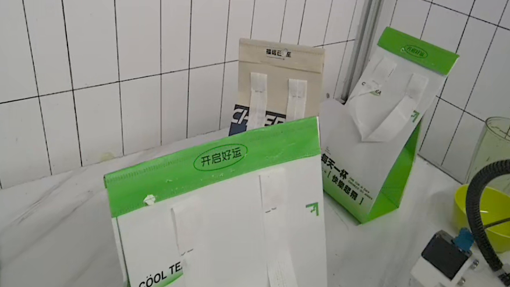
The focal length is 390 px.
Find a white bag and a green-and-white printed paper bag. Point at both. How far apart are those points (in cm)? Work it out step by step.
White bag: at (371, 128), depth ≈ 59.2 cm
Green-and-white printed paper bag: at (216, 211), depth ≈ 32.2 cm
Offset across the image ≈ 24.0 cm
Depth offset = 59.2 − 32.2 = 27.0 cm
Total distance = √(offset across the image² + depth offset²) = √(24.0² + 27.0²) = 36.1 cm
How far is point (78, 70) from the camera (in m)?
0.65
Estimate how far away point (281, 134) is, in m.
0.34
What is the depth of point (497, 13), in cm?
68.8
